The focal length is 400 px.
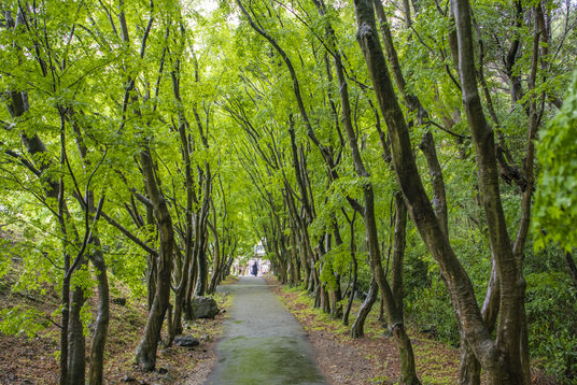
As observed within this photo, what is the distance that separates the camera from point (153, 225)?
29.6ft

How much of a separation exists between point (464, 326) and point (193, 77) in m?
10.5

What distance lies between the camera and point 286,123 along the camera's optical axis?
12764 mm

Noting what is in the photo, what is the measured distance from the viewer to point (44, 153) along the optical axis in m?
5.09

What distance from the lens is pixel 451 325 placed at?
36.4 ft

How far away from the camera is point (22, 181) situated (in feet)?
18.6

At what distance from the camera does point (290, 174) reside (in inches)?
662

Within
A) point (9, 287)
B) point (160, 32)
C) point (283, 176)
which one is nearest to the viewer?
point (160, 32)

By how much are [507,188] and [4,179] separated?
932 centimetres

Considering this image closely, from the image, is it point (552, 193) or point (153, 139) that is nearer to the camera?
point (552, 193)

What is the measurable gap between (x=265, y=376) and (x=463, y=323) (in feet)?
17.7

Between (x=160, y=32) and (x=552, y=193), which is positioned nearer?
(x=552, y=193)

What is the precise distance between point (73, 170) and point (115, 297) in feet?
32.6

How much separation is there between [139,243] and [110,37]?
380 centimetres

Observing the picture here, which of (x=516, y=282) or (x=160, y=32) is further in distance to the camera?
(x=160, y=32)

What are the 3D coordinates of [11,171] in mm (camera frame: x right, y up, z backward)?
(-3806, 300, -5615)

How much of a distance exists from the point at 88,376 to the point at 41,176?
451 centimetres

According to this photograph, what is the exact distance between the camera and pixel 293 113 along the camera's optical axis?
12401mm

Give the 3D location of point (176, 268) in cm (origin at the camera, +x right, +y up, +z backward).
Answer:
(-412, -275, -1507)

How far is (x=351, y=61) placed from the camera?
32.2ft

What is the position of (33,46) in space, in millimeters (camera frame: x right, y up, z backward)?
(-3215, 1851, -5067)

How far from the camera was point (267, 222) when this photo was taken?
30.2 metres

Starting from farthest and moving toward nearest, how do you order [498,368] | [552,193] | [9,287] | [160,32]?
1. [9,287]
2. [160,32]
3. [498,368]
4. [552,193]
